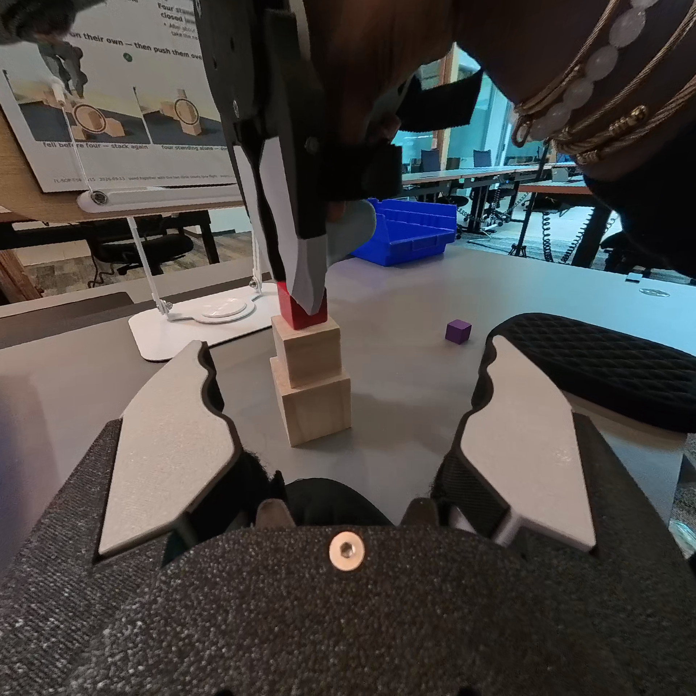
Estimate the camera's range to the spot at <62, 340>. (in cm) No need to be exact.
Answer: Around 37 centimetres.
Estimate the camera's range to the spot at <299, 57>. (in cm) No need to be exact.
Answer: Around 10 centimetres.
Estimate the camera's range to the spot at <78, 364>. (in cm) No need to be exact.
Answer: Around 32 centimetres.
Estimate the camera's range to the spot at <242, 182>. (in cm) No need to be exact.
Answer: Around 18 centimetres.
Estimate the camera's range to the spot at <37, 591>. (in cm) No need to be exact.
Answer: Around 5 centimetres.
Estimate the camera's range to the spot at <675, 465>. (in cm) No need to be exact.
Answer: Around 20 centimetres.
